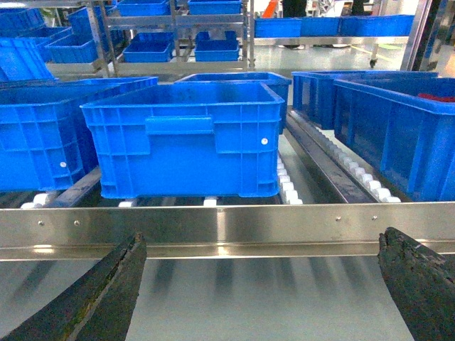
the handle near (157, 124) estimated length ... 0.10 meters
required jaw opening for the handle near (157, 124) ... 0.03 meters
